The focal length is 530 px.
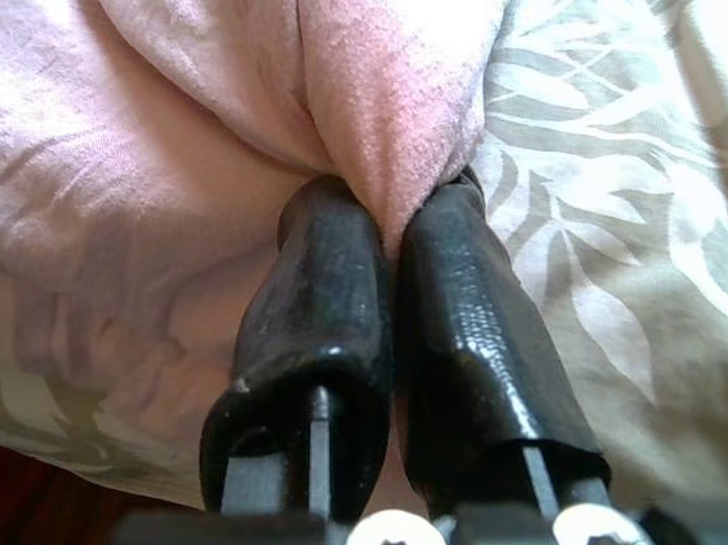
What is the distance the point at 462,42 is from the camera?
0.250 feet

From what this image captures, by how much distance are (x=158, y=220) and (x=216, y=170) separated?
1.5 centimetres

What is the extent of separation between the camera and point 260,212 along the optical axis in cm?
9.7

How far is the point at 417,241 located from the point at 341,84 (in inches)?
0.98

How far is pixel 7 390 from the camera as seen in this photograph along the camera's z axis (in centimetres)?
17.4

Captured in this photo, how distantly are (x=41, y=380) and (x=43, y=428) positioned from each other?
0.75 inches

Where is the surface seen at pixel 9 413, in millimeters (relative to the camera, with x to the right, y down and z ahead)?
(-121, 48, 178)

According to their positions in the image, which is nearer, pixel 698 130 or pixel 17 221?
pixel 17 221

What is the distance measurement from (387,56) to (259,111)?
0.094 ft

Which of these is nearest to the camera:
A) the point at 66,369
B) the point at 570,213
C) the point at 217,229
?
the point at 217,229

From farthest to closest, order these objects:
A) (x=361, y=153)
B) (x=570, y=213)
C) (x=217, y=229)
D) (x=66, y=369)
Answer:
(x=66, y=369), (x=570, y=213), (x=217, y=229), (x=361, y=153)

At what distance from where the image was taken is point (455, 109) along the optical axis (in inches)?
2.81

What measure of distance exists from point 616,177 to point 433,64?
3.47 inches

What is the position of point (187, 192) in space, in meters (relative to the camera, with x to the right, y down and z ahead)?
(-0.034, -0.015, 0.100)

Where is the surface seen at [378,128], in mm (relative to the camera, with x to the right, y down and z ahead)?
(2, -19, 69)

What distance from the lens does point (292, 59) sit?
0.08m

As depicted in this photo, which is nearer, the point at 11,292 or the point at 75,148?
the point at 75,148

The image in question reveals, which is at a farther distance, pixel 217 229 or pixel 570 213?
pixel 570 213

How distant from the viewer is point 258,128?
0.295ft

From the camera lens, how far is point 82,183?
10.4cm

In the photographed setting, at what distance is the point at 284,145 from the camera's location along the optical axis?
88 millimetres

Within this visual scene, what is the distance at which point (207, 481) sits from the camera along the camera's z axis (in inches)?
2.71

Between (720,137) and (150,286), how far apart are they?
15.5cm
